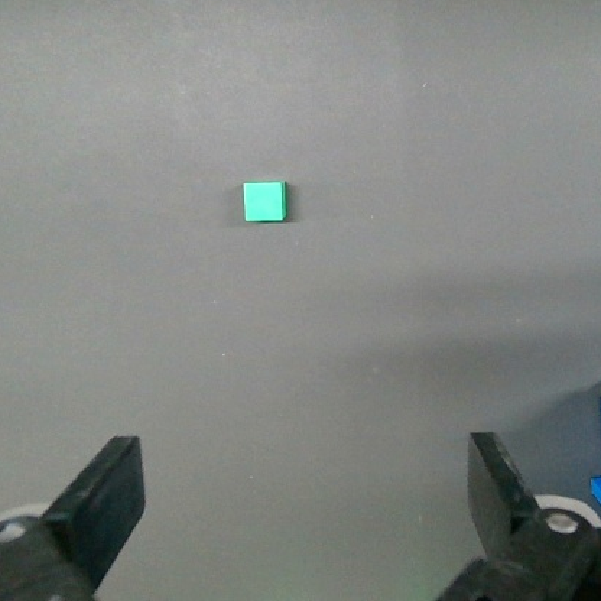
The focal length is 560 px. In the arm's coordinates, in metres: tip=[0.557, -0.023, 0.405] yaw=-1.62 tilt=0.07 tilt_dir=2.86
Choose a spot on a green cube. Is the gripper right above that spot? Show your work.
Green cube: pixel (266, 197)
Where the gripper would land: (339, 257)
Offset right in the image ~ -0.067 m
Offset up in the image ~ 0.063 m
Image right, in the arm's axes = (cos(yaw), sin(yaw)) = (cos(-1.62), sin(-1.62)) = (-0.049, -0.999)
Image up, in the arm's axes = (-sin(yaw), cos(yaw)) = (0.999, -0.049)
Move = offset right * image right + offset up * image up = -0.067 * (-0.049, -0.999) + 0.063 * (0.999, -0.049) = (0.066, 0.064) m
New position = tip + move = (0.557, -0.023) + (0.066, 0.064) = (0.623, 0.041) m
Length of the move = sqrt(0.066**2 + 0.064**2) = 0.092 m
Lined up (within 0.02 m)? 0.092 >= 0.02, so no
